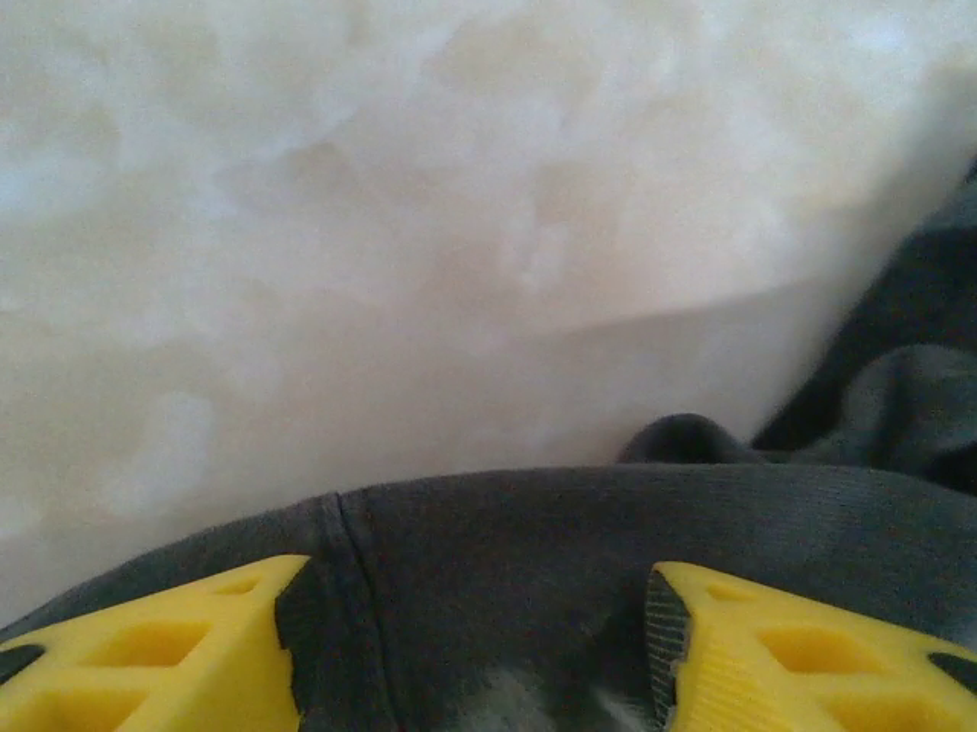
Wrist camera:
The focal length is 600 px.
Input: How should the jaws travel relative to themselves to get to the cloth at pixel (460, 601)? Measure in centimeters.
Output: left 0.4 centimeters, down 0.5 centimeters and forward 0.2 centimeters
